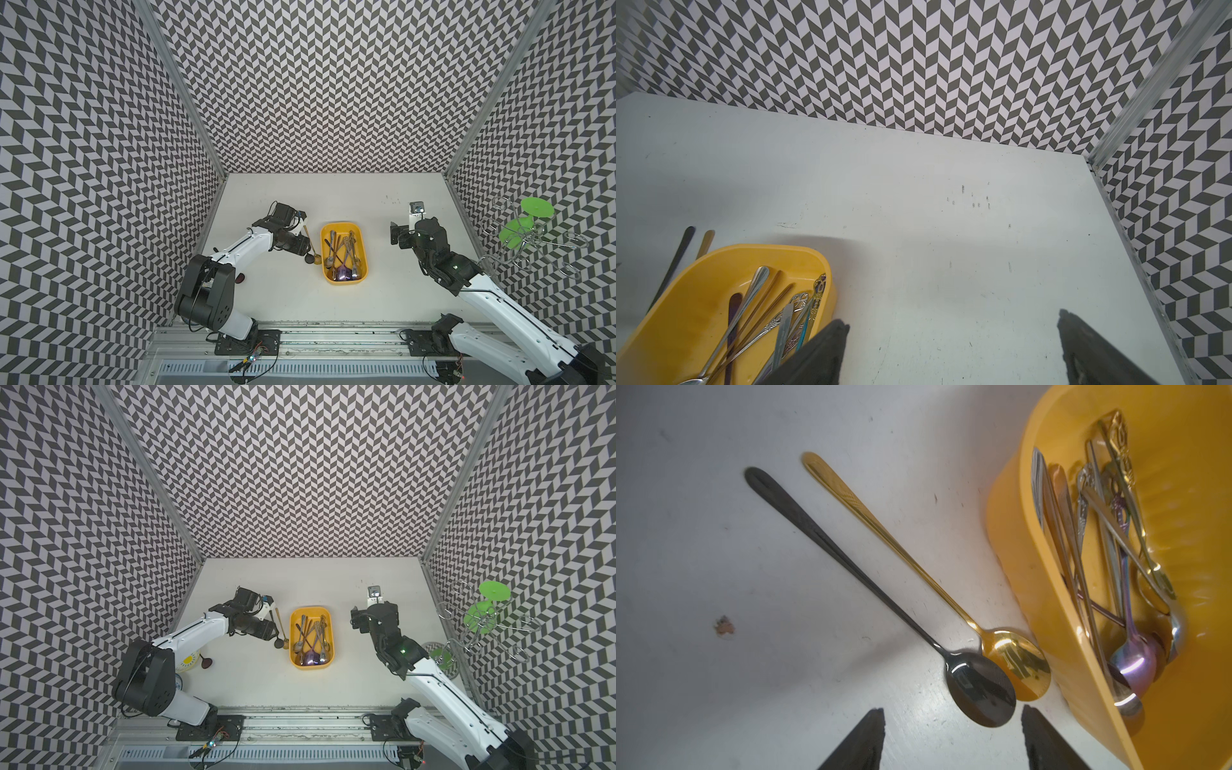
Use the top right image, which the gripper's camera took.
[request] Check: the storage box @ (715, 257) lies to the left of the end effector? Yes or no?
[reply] yes
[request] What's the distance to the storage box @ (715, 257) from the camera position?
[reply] 0.259 meters
